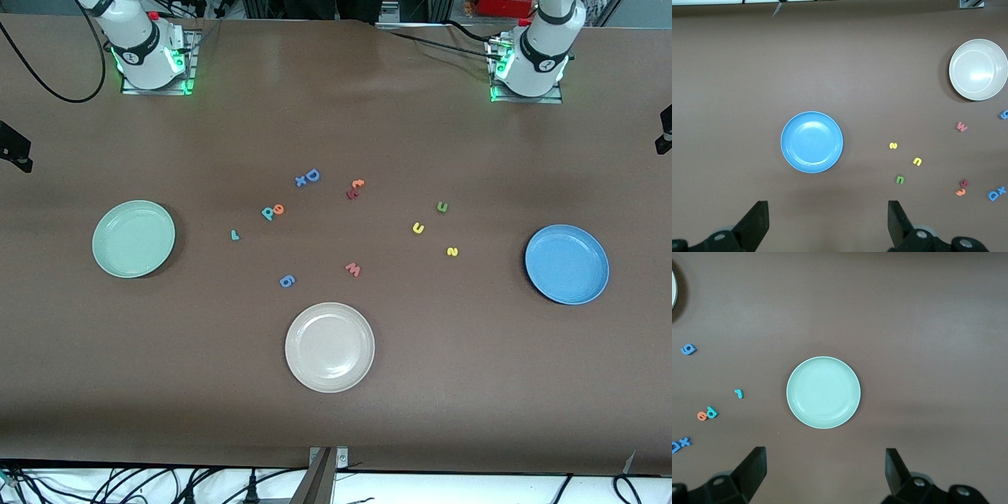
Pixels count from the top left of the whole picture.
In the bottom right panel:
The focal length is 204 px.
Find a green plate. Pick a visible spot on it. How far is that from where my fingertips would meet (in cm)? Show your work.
Where the fingertips would meet: pixel (827, 452), depth ≈ 16.4 cm
Green plate: pixel (823, 392), depth ≈ 56.5 cm
Forward = object depth - fingertip depth = 56.5 - 16.4 = 40.1 cm
Right of the fingertips ≈ -3.9 cm
Down from the fingertips ≈ -2.2 cm
Straight-line distance = √(forward² + right² + down²) = √(40.1² + (-3.9)² + (-2.2)²) = 40.3 cm
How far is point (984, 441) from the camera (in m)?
0.595
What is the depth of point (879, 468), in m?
0.600
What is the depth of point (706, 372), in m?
0.558
